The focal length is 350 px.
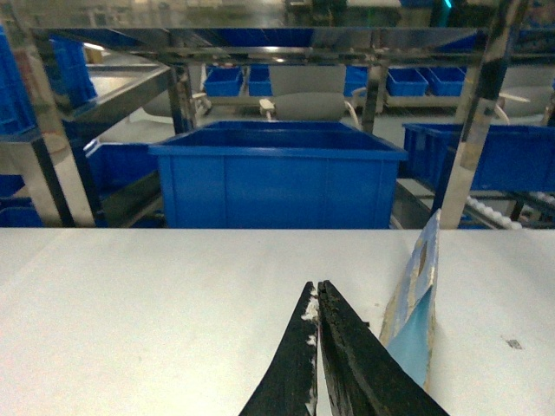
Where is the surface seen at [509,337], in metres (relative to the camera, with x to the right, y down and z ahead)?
(0.268, 0.148, 0.424)

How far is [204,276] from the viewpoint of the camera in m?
0.521

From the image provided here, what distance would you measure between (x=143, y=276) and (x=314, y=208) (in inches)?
12.83

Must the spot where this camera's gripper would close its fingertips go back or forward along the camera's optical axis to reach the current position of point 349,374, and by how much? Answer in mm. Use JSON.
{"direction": "back", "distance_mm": 27}

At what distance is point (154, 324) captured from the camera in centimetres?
44.1

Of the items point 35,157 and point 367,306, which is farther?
point 35,157

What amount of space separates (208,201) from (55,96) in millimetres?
289

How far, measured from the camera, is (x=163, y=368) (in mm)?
388

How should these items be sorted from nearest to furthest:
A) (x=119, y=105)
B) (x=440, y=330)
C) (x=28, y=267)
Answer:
1. (x=440, y=330)
2. (x=28, y=267)
3. (x=119, y=105)

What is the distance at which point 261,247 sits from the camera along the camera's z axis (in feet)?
1.891

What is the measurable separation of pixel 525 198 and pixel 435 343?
84.2cm

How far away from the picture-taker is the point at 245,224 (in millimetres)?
687

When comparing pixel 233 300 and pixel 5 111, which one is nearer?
pixel 233 300

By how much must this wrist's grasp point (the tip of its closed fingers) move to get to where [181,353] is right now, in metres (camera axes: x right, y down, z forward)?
(-0.131, 0.137, 0.305)

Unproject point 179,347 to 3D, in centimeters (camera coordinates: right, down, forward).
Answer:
(-12.6, 15.5, 41.3)

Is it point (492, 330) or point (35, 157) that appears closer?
point (492, 330)

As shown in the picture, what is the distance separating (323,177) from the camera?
655 millimetres

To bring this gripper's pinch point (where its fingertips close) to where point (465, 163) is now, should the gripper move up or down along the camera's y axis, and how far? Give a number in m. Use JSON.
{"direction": "up", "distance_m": 0.107}

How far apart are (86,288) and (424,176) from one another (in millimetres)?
943

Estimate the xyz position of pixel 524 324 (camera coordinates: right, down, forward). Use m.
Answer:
(0.297, 0.138, 0.440)

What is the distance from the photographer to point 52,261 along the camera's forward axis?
54.4 cm

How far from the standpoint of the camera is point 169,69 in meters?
1.079

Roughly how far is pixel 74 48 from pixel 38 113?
0.292 metres

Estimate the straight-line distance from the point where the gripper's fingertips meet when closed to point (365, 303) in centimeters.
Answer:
39.6

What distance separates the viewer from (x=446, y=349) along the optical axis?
0.407 meters

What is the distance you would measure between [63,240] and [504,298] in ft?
2.256

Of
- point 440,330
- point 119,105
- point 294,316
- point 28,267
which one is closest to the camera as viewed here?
point 294,316
